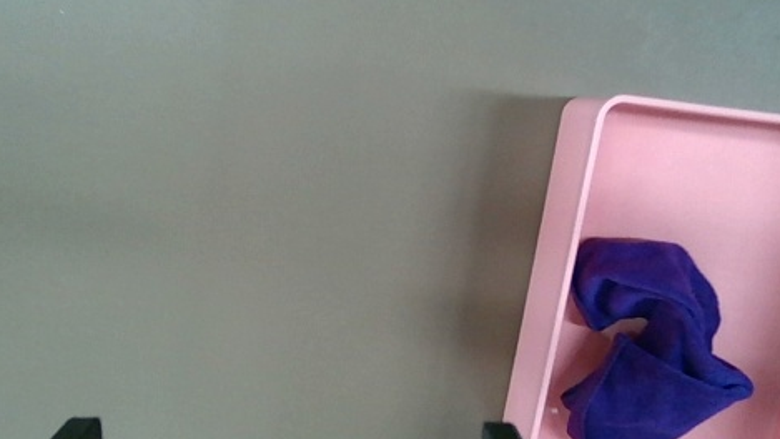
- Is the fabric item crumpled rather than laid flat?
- Yes, the fabric item is crumpled.
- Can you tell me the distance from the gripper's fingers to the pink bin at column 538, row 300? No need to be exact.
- approximately 349 millimetres
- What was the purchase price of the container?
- The photo cannot show that.
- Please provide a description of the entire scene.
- A pink, shallow container with rounded corners rests on a plain grey surface at the right side of the view, holding a crumpled purple cloth. The remainder of the surface is largely empty, and two dark gripper tips are visible at the bottom edge.
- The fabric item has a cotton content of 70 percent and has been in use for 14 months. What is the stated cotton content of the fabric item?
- The stated cotton content of the fabric item is 70 percent.
